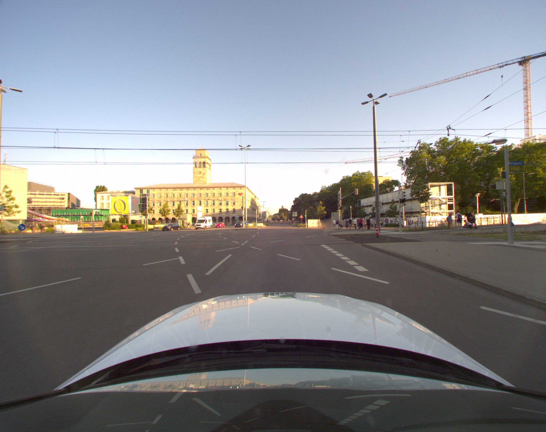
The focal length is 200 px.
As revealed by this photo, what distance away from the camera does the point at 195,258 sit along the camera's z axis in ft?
26.1

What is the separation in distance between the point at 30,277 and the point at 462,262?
38.9 ft

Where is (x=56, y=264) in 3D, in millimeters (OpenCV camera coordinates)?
(-7675, 1712, 7103)

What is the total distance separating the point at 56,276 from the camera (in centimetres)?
557

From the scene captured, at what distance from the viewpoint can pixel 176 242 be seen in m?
14.2

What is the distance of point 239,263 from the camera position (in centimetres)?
687

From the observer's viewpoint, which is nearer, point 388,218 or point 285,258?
point 285,258

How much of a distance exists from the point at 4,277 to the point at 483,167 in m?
75.6

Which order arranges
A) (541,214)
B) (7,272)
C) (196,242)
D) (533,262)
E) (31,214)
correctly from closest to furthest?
(533,262), (7,272), (196,242), (541,214), (31,214)

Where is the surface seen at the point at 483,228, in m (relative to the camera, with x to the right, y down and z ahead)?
(18.99, 1.24, 18.77)

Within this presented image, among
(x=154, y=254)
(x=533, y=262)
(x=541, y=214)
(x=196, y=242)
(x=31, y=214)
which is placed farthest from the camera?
(x=31, y=214)

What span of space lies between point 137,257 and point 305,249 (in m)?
7.14

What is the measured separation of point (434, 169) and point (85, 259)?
6242cm

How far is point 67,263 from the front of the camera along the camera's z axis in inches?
285

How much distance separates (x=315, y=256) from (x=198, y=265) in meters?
4.17

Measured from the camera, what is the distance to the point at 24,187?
4382 cm

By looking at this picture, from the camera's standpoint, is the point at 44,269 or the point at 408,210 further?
the point at 408,210

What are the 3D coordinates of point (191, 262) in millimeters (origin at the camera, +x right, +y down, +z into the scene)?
(-2955, 1630, 7062)

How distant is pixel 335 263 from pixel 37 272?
9.08 m

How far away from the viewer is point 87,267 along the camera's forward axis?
659 cm

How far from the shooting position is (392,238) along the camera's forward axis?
13.5 meters

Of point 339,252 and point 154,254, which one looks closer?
point 339,252

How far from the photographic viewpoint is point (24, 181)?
144 feet
